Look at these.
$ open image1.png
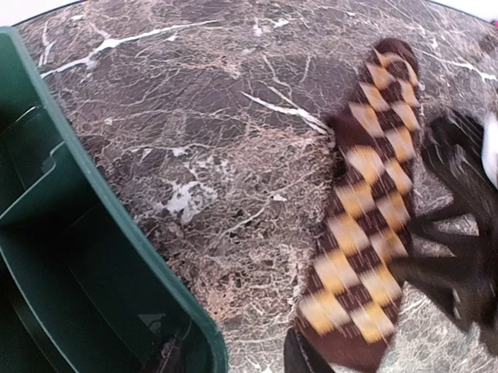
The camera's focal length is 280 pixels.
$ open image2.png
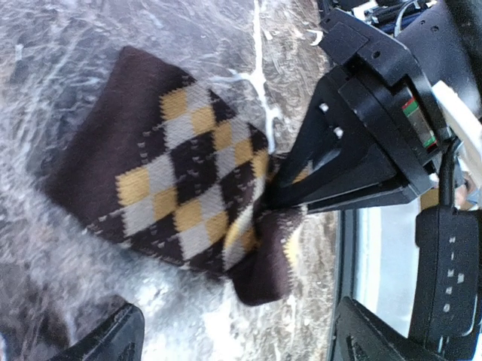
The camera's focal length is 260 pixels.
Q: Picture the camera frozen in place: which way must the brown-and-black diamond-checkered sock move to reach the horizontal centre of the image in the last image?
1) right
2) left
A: 1)
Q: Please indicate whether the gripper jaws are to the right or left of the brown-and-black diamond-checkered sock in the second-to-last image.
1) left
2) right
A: 1)
